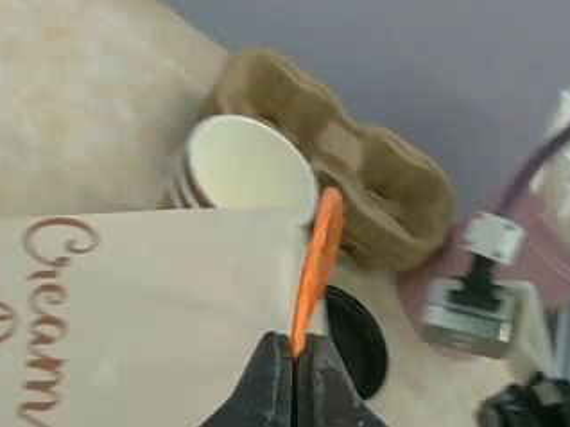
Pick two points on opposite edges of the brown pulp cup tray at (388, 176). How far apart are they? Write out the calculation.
Actual span ≈ 21.8 cm
Opposite edges: (231, 56), (435, 250)
Span in pixels = √((435 - 231)² + (250 - 56)²) = 282 px
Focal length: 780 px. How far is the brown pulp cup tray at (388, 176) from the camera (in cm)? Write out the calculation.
Depth = focal length × actual span / span in pixels = 780 × 21.8 / 282 = 60.3 cm
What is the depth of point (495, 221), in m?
0.337
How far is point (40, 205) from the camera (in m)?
0.525
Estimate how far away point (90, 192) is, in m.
0.551
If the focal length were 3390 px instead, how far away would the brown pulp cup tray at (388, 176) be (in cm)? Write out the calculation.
Depth = focal length × actual span / span in pixels = 3390 × 21.8 / 282 = 262.1 cm
